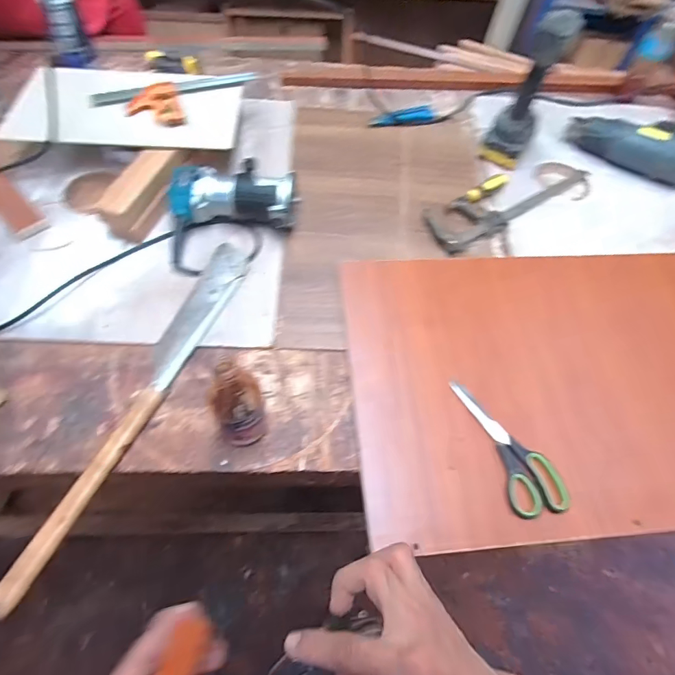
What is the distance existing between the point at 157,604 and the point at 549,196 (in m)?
1.40

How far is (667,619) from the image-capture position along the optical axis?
3.957 feet

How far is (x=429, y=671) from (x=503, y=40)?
2.18 m

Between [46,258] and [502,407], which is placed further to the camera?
[46,258]

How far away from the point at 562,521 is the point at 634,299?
38.7 cm

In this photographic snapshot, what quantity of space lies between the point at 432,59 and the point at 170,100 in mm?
1329

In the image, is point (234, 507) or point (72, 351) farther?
point (234, 507)

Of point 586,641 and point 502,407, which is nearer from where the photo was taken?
point 502,407

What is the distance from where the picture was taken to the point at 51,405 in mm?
533

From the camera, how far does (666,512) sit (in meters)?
0.50

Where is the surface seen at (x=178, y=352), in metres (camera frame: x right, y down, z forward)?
(-0.223, 0.022, 0.580)

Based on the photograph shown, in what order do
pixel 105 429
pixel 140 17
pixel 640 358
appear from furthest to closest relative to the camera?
pixel 140 17 > pixel 640 358 > pixel 105 429

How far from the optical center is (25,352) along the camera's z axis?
56.3 centimetres

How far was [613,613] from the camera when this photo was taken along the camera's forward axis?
1.19m

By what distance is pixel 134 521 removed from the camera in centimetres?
117.5

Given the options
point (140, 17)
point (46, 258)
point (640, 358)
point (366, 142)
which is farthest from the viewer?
point (140, 17)

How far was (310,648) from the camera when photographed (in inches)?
10.82

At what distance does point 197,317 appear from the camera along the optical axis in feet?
2.01

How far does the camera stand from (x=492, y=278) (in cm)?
66.7

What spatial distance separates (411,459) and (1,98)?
1.05 m

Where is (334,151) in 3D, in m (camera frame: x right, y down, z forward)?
(-0.006, -0.372, 0.833)

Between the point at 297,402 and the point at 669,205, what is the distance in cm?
82.8

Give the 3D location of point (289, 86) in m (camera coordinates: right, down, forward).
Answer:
(-0.107, -0.565, 0.932)
